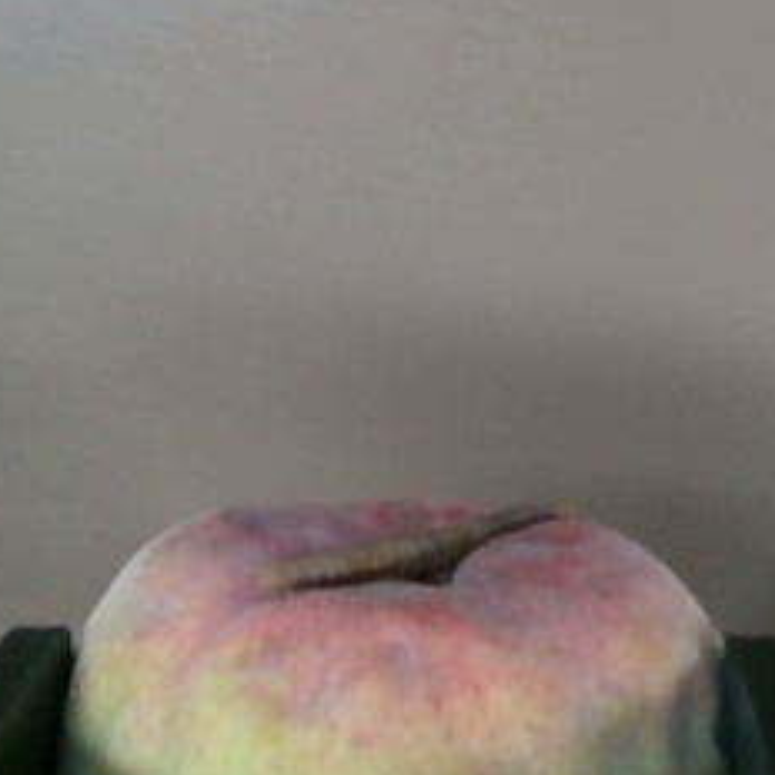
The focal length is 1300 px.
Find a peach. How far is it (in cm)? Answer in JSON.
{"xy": [395, 743], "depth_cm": 12.6}
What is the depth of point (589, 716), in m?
0.131
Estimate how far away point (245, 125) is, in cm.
31.2
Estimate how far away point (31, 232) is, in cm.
31.0
